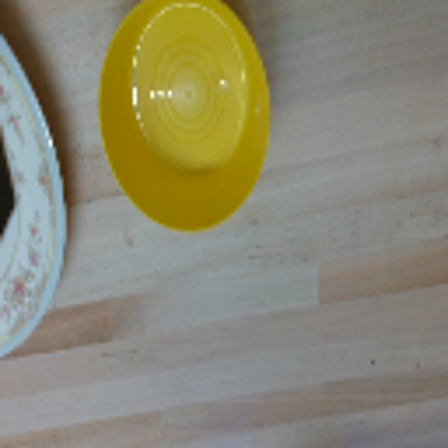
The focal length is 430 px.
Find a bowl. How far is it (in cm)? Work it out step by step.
Location: (187, 110)
Edges: (99, 115), (267, 115)
Apparent size = 267 − 99 = 168 px
Real size ≈ 11.7 cm
Depth = focal length × real size ÷ apparent size = 430 × 11.7 ÷ 168 = 29.9 cm
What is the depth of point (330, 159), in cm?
34.4
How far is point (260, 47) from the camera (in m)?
0.31
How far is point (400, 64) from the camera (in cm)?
31.7
